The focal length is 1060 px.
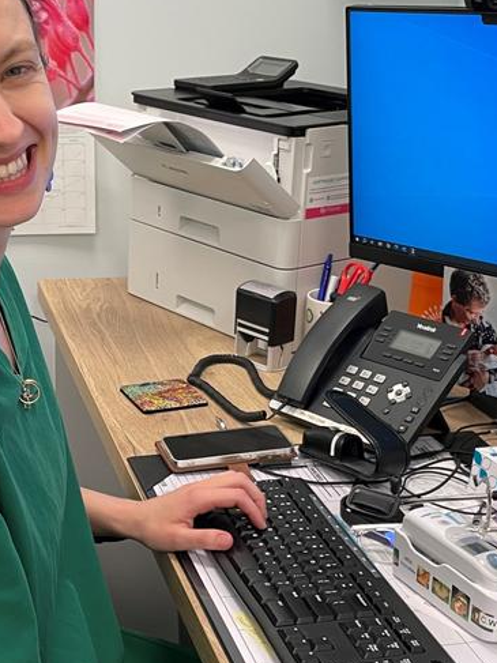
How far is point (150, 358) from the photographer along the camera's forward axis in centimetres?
167

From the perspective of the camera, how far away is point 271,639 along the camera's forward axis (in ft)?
2.97

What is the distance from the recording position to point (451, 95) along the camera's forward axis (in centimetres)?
144

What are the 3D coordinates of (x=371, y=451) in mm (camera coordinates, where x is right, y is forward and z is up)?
(145, 1261, -143)

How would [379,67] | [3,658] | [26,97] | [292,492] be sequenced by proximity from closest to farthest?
[3,658] → [26,97] → [292,492] → [379,67]

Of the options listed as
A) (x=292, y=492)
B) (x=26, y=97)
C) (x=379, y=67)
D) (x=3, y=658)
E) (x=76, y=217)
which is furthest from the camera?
(x=76, y=217)

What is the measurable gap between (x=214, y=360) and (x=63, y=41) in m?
0.84

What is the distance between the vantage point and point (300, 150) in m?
1.63

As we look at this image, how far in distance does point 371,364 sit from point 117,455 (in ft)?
1.20

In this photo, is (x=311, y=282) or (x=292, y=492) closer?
(x=292, y=492)

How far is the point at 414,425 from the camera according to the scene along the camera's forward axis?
133cm

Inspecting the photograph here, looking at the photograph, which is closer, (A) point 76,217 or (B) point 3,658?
(B) point 3,658

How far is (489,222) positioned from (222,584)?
659 mm

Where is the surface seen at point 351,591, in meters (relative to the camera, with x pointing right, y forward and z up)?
(0.10, 0.97, -0.24)

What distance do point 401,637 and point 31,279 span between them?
1499 mm

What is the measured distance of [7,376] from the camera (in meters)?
0.92

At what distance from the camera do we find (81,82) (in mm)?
2143

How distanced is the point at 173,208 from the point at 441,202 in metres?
0.52

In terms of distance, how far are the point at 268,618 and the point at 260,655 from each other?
1.7 inches

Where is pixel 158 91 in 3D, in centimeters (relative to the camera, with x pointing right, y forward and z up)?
(-16, 193, 43)

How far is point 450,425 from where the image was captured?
1461mm

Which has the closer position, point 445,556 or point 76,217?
point 445,556

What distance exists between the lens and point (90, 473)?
1.87 metres
